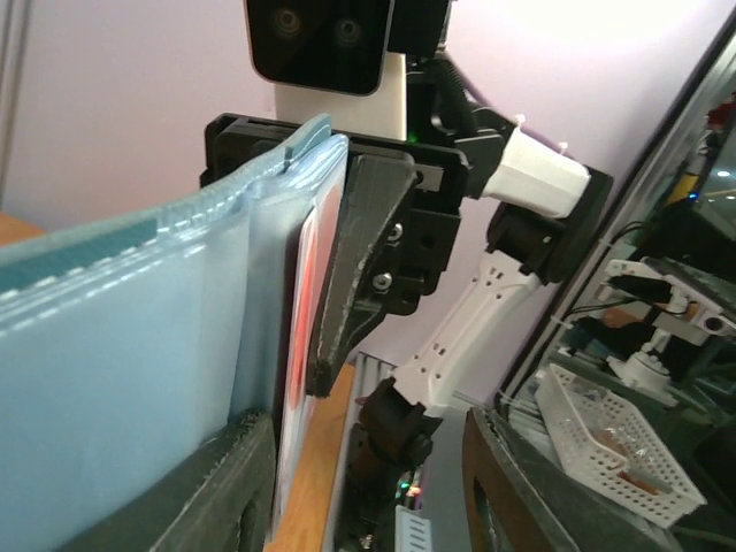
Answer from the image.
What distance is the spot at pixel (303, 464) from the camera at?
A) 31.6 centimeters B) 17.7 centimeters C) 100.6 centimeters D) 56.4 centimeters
D
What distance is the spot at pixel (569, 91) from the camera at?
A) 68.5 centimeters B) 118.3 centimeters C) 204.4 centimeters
A
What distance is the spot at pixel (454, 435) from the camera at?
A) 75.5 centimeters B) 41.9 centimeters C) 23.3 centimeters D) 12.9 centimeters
A
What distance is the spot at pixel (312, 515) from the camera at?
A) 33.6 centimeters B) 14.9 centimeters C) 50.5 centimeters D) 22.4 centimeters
C
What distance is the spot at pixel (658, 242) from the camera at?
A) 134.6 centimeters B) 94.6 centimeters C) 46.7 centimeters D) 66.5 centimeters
D
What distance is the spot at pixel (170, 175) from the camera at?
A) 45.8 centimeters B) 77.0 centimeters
B
